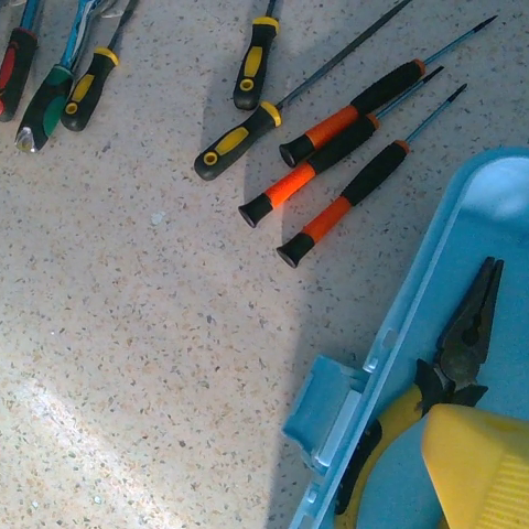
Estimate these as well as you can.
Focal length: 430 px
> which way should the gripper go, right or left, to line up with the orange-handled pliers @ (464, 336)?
right
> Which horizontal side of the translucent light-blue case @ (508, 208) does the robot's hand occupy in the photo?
left
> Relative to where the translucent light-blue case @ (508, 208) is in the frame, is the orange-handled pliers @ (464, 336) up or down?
down
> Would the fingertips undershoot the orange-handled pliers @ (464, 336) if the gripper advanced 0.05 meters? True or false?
true
